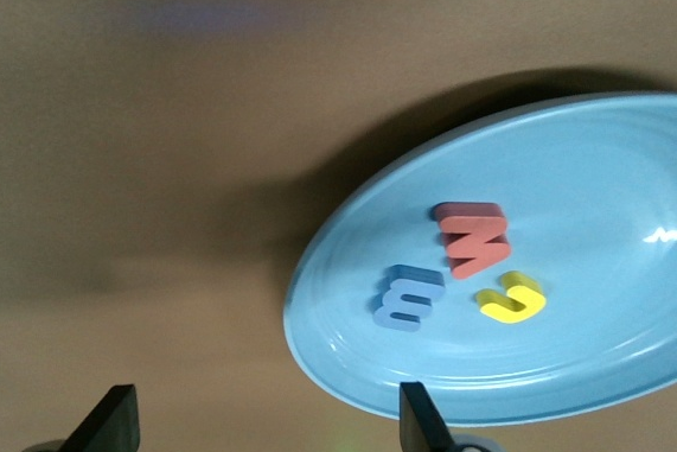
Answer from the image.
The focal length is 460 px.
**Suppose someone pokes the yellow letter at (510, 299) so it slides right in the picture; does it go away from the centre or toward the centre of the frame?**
away from the centre

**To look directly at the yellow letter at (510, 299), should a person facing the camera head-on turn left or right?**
left

